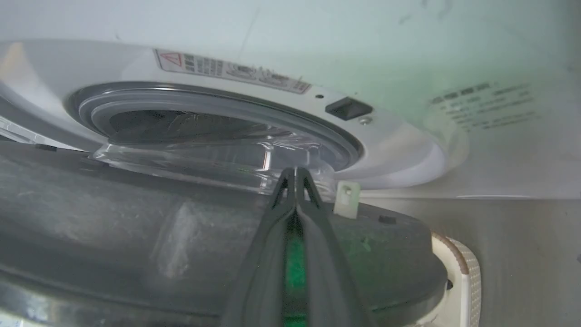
Q: Can you tell how far the spot at pixel (532, 258) is from the camera (centimeters)? Just the number.
A: 36.7
Q: Kindly provide the distance between the spot at pixel (525, 278) and the spot at pixel (532, 258). Measure in centimeters. Just the number.
A: 3.9
Q: i need the depth for the spot at pixel (525, 278)
Measure in centimeters. Just the number.
A: 36.9
Q: Say the depth of the spot at pixel (509, 217). Measure in centimeters. Just the number.
A: 40.2
Q: What's the z-distance of the spot at pixel (466, 236) from the camera (centimeters)? Just the number.
A: 44.5
Q: How far away from the viewer does the spot at pixel (504, 285) sit (centimeters)? Just the number.
A: 38.8
